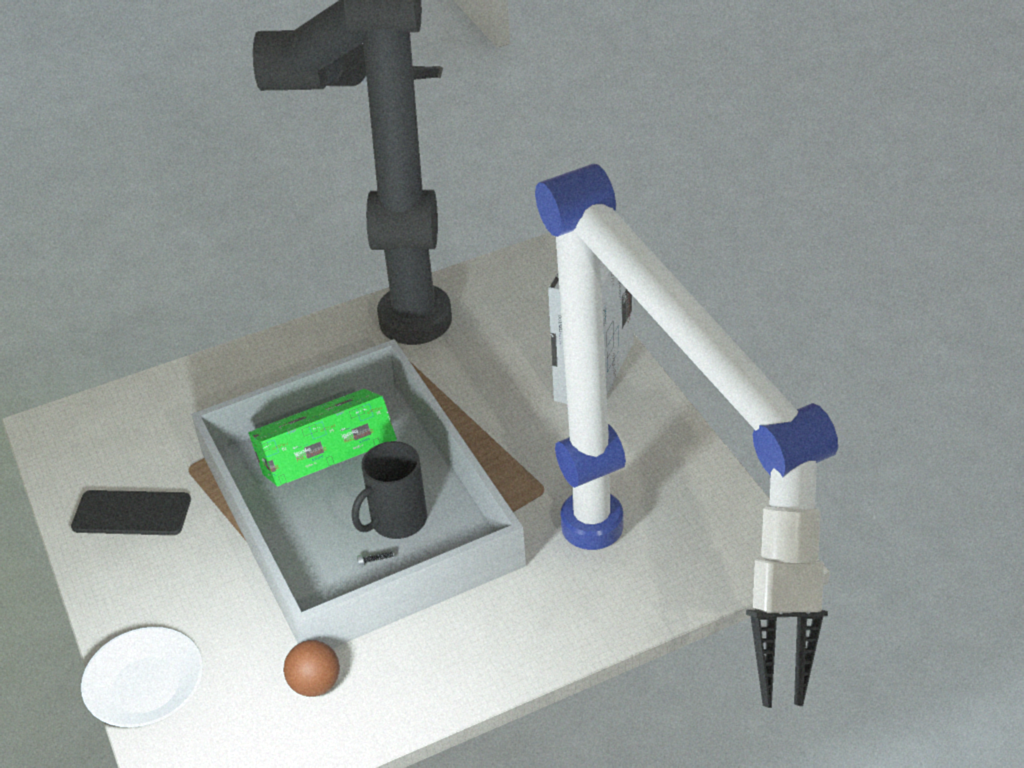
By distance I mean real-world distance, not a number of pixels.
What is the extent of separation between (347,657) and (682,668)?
92.2cm

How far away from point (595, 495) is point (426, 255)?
0.486 metres

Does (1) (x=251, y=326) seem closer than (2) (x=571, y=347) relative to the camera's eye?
No

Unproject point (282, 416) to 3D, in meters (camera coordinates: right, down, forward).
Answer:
(-0.319, 0.045, 2.174)

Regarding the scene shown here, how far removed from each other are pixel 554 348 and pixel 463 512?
260 mm

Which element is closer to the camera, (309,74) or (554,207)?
(554,207)

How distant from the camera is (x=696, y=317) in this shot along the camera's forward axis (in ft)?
5.382

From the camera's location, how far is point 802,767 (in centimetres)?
251.0

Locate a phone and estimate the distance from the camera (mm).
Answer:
(131, 512), 2076 mm

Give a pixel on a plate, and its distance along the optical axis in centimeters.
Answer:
(141, 677), 188.6 centimeters

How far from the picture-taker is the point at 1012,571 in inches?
109.18

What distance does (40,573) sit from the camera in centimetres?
289.3

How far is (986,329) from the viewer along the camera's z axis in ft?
10.605

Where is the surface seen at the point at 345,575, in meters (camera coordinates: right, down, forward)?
(-0.211, 0.243, 1.983)

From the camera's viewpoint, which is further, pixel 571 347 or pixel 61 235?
pixel 61 235

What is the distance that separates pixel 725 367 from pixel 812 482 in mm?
151

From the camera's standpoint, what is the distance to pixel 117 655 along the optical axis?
1.901 metres

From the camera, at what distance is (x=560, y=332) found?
210.1 centimetres

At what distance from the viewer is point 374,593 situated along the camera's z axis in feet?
6.157
